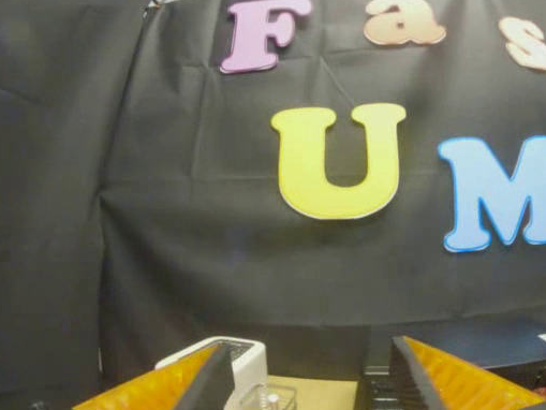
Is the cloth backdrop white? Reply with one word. No
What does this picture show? A robot gripper with orange fingers faces a black cloth backdrop decorated with large colourful letters, with a white object on the surface below.
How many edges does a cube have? A cube has 12 edges.
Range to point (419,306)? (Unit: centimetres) 73.8 cm, roughly.
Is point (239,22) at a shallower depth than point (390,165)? no
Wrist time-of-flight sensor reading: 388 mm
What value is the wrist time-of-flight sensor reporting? The wrist time-of-flight sensor is reporting 388 mm.
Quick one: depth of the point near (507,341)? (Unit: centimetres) Maybe 43.4 cm.
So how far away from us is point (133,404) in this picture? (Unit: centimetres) I'd estimate 9.1 cm.
